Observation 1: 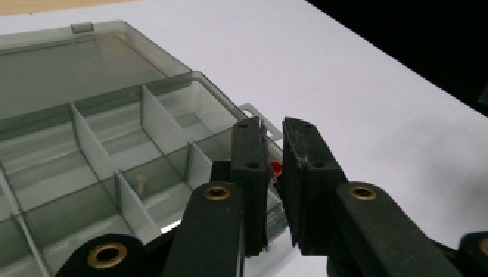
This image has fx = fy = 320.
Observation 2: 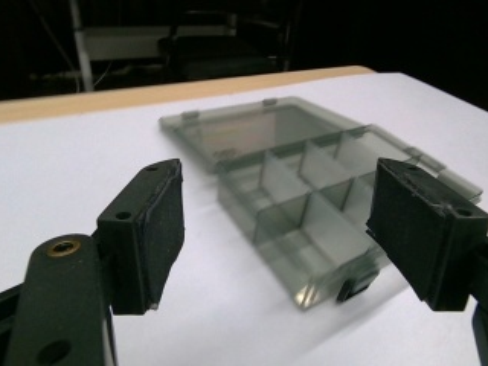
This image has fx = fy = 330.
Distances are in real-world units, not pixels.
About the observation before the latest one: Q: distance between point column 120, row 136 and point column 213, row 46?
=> 17.0 cm
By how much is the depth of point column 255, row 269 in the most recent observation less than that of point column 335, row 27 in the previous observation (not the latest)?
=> 26.2 cm
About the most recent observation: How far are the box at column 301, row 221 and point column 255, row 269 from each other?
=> 5.9 cm
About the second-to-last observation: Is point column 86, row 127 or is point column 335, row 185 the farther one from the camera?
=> point column 86, row 127
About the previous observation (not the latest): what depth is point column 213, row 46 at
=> 36.5 cm
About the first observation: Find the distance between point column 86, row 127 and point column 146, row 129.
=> 6.0 cm
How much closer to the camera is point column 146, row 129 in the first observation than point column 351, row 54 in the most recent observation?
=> 121.9 cm
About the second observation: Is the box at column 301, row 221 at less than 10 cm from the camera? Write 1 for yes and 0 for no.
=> 0
